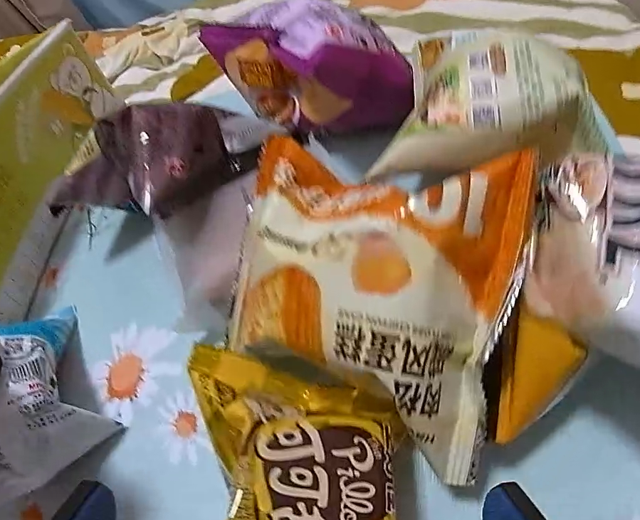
> Depth of the orange-and-cream bag at (381, 291) from the viewer (centimeters)?
11.5 centimetres
> What's the range from the camera to the bright purple bag at (310, 63) (centimeters)?
19.0 centimetres
> Length of the straight line joining the bright purple bag at (310, 63) and the blue-and-white bag at (11, 419) (centimeters)?
20.5 centimetres
> What's the depth to pixel (444, 199) (centimeters)?
11.7 centimetres
> The pale green bag at (495, 92) is how far from pixel (186, 335) (centimeters)?
18.4 centimetres
> Checking: how far is the gold chocolate-pillow bag at (296, 518) from my camera right now (centimeters)?
9.9 centimetres
